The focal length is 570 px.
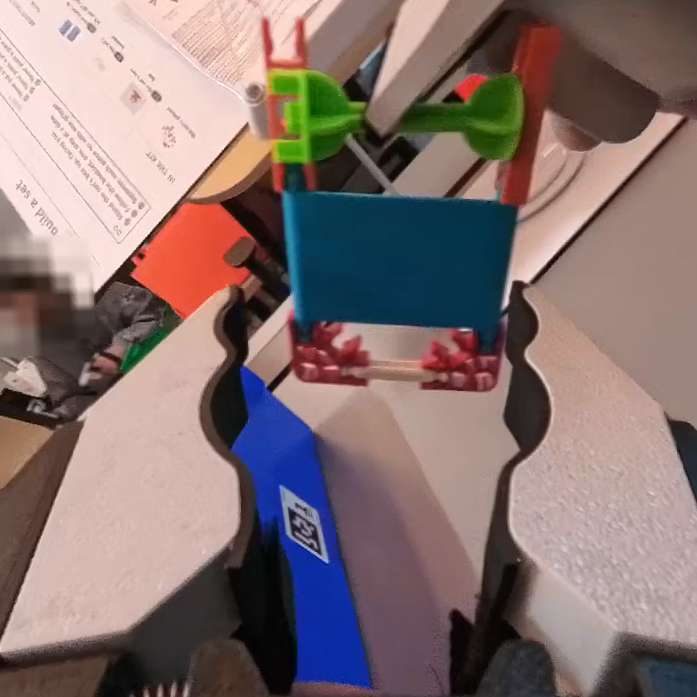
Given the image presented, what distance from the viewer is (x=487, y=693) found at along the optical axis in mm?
56

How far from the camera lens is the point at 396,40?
4.65 inches

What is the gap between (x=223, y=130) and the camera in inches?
12.78

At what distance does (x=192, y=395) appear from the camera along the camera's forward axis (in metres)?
0.097

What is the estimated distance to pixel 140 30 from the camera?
35.8 cm

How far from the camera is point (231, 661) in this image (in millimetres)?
59

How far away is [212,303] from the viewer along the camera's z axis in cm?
12.3

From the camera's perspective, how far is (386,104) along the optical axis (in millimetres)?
117

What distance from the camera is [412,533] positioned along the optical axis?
10.88 inches
